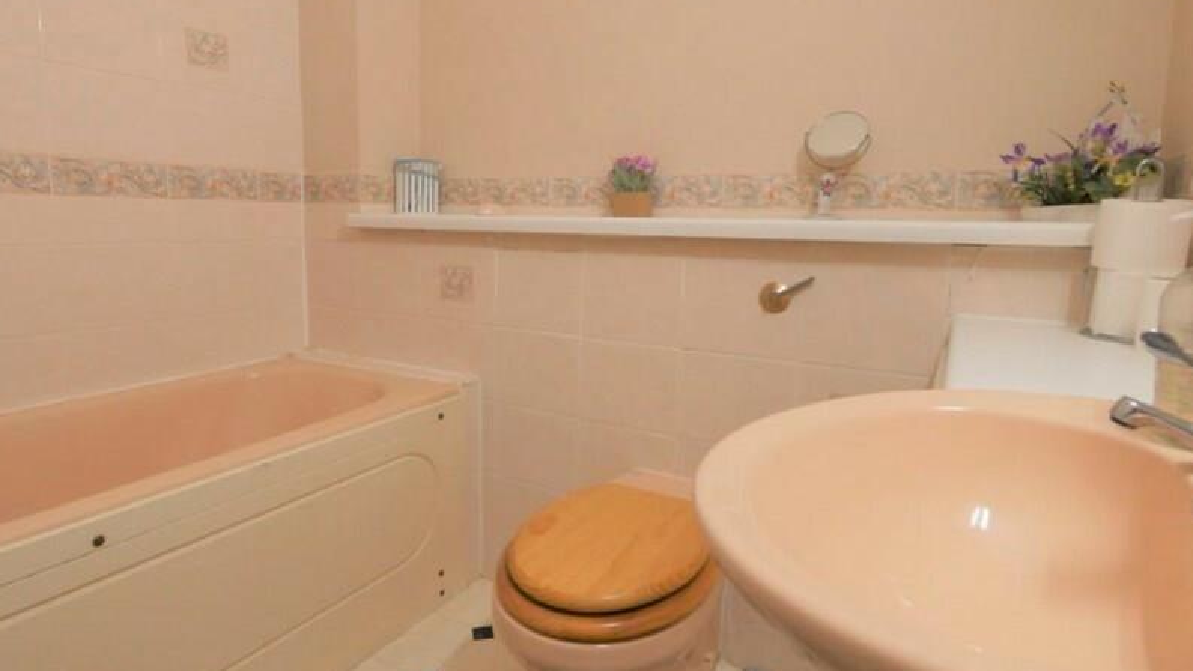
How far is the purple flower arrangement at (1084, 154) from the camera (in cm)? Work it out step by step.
Edge pixels: (1015, 196), (1137, 118)
Physical size ~ 25.1 cm
Size in the image = sqrt((1137 - 1015)**2 + (196 - 118)**2) = 145 px
Focal length ~ 620 px
Distance = focal length * physical size / size in the image = 620 * 25.1 / 145 = 107.3 cm
